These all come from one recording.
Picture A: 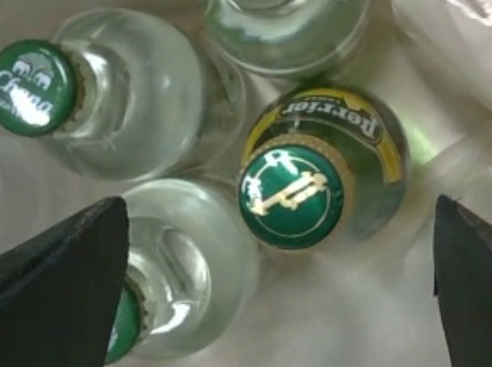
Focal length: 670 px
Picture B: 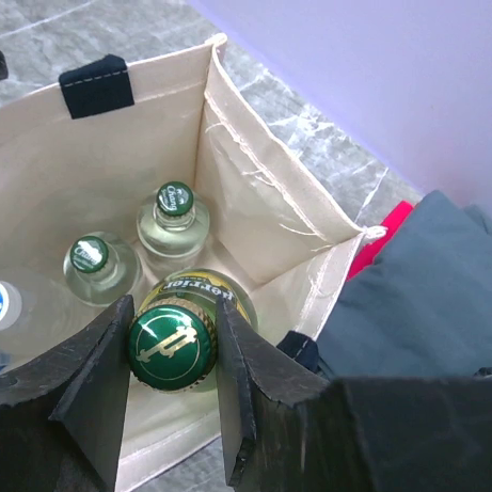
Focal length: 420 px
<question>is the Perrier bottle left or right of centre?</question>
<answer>Left.</answer>
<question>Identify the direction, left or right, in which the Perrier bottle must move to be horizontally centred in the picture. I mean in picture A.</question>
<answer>Left.</answer>
